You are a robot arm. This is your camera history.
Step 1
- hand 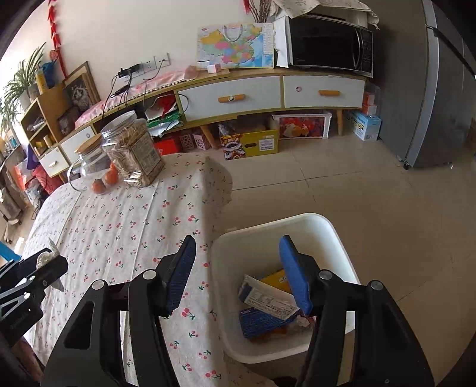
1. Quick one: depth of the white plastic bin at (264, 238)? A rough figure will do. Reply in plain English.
Measured from the camera, the white plastic bin at (264, 238) is 33 cm away.
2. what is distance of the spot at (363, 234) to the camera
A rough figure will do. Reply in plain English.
The spot at (363, 234) sits 53 cm from the camera.
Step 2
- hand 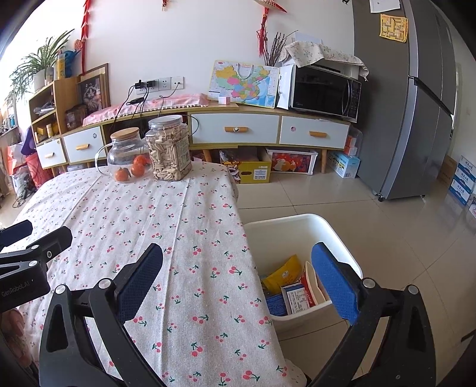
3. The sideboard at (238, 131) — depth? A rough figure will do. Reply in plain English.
Relative to the camera, the sideboard at (238, 131) sits at a depth of 94 cm.
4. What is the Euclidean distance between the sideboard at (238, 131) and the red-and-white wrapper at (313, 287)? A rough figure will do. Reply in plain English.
The real-world distance between the sideboard at (238, 131) and the red-and-white wrapper at (313, 287) is approximately 81 cm.
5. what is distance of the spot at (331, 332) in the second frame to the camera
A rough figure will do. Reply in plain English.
The distance from the camera to the spot at (331, 332) in the second frame is 38 cm.
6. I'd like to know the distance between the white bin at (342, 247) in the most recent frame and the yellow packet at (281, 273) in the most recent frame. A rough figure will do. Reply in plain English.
The yellow packet at (281, 273) in the most recent frame lies at a distance from the white bin at (342, 247) in the most recent frame of about 19 cm.
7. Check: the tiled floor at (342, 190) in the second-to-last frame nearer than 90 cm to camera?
Yes
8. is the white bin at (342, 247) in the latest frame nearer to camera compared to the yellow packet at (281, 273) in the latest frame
Yes
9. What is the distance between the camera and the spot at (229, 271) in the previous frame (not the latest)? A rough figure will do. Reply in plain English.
By my estimate, the spot at (229, 271) in the previous frame (not the latest) is 36 cm from the camera.
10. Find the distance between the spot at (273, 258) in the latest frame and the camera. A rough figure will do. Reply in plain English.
The distance from the camera to the spot at (273, 258) in the latest frame comes out to 47 cm.
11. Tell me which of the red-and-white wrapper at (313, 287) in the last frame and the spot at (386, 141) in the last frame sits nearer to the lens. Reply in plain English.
Of the red-and-white wrapper at (313, 287) in the last frame and the spot at (386, 141) in the last frame, the camera is closer to the red-and-white wrapper at (313, 287) in the last frame.
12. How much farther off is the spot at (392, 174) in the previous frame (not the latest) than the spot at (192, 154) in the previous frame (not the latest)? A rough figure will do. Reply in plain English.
Behind the spot at (192, 154) in the previous frame (not the latest), at a greater camera distance, sits the spot at (392, 174) in the previous frame (not the latest), by 27 cm.
